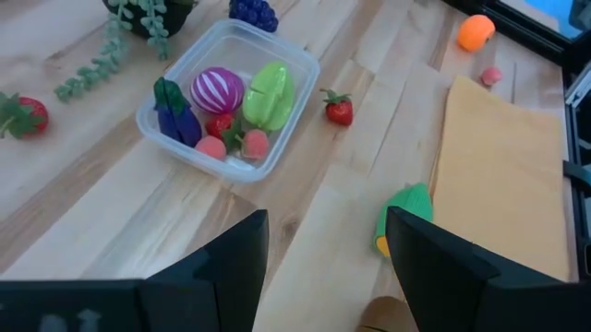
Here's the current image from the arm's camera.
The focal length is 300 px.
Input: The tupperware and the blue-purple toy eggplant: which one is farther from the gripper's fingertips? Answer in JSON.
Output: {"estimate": "tupperware"}
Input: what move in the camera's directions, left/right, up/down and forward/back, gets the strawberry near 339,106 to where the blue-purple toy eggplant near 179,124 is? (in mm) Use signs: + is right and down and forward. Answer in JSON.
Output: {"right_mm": -146, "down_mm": 33, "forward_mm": -91}
